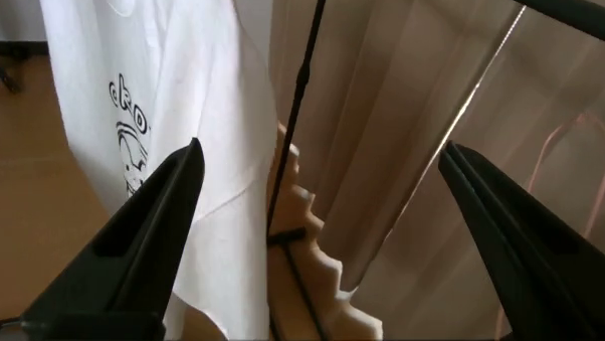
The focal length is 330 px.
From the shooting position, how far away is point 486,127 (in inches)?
25.90

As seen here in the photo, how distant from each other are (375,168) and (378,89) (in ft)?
0.82

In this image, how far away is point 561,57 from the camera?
1.676 feet

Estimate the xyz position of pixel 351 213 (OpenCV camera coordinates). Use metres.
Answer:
(0.186, 0.164, 1.249)

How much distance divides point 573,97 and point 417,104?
340 millimetres

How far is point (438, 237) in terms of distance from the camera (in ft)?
2.85

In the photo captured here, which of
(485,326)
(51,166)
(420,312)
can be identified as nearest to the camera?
(485,326)

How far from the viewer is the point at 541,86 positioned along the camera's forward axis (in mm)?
547

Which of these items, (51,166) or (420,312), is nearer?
(420,312)

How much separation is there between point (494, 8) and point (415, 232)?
0.60m

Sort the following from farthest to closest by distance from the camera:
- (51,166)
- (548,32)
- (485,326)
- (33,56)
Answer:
1. (33,56)
2. (51,166)
3. (485,326)
4. (548,32)

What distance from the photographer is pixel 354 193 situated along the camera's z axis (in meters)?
1.20

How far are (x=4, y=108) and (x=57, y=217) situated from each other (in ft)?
2.83

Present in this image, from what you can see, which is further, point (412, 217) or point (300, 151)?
point (300, 151)

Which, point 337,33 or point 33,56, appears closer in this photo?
point 337,33

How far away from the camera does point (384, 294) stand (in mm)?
1179

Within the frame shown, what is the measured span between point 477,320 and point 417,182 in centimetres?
37.1

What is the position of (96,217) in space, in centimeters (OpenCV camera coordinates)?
(-82.3, 18.9, 128.5)

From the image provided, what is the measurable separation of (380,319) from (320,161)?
673 mm

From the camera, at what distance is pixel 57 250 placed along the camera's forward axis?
115.5 cm

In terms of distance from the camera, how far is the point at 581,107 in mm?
503

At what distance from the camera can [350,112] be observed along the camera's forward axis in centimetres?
111.5

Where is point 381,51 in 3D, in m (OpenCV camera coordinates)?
(0.218, -0.329, 0.897)
